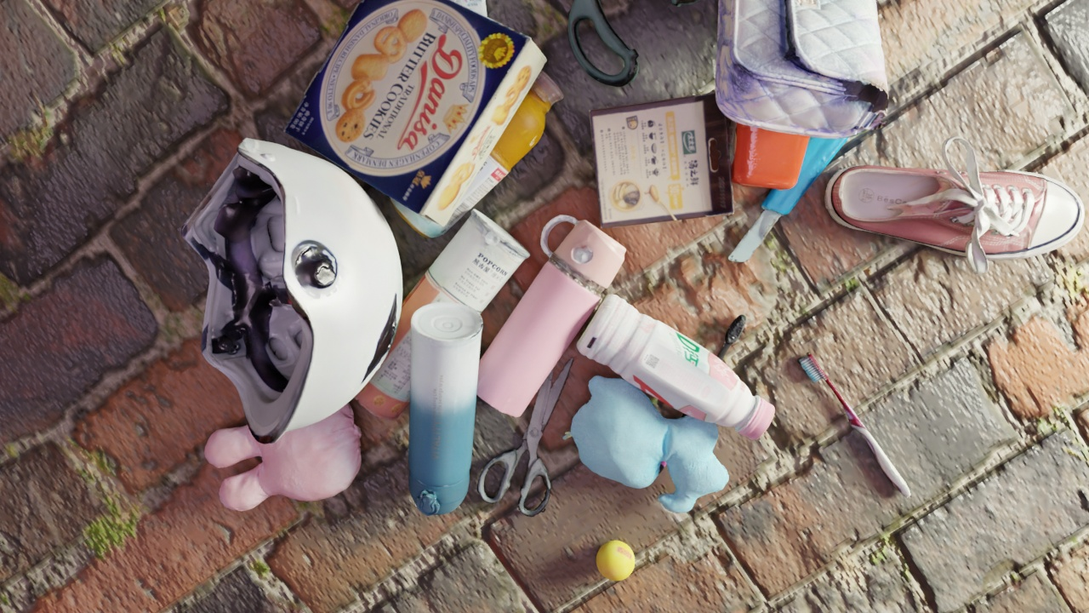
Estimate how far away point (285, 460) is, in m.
0.769
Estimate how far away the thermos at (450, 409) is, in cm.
74.3
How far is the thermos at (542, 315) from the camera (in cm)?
76.8
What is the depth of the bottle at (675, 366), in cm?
76.1
